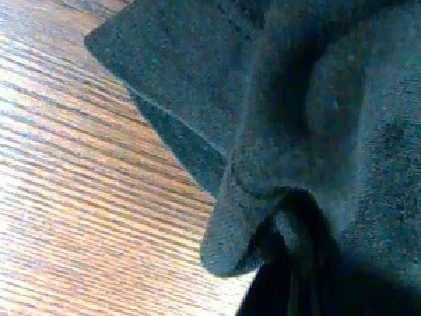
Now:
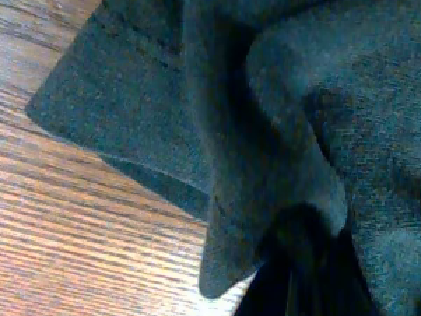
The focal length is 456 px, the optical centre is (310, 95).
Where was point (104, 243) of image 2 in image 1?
[188, 230]
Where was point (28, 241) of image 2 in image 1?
[120, 224]
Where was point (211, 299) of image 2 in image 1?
hidden
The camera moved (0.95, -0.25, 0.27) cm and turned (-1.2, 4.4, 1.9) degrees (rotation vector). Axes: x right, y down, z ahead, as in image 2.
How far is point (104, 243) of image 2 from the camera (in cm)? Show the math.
In image 1: (188, 230)
Lens distortion: small
With the camera's turn undone = (188, 230) rotated by (1.2, -4.4, -1.9) degrees = (155, 227)
Parallax in x = 155 - 104 = 51 px
Pixels from centre = 155 - 310 = -155 px
Depth = (focal length * move right - pixels from centre * move ahead) / parallax = (456 * 0.95 - (-155) * 0.27) / 51 = (433.2 - (-41.85)) / 51 = 475.05 / 51 = 9.3 cm
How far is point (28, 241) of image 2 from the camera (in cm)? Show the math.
In image 1: (120, 224)
Lens distortion: small
With the camera's turn undone = (120, 224) rotated by (1.2, -4.4, -1.9) degrees = (83, 225)
Parallax in x = 83 - 28 = 55 px
Pixels from centre = 83 - 310 = -227 px
Depth = (focal length * move right - pixels from centre * move ahead) / parallax = (456 * 0.95 - (-227) * 0.27) / 55 = (433.2 - (-61.29)) / 55 = 494.49 / 55 = 9.0 cm
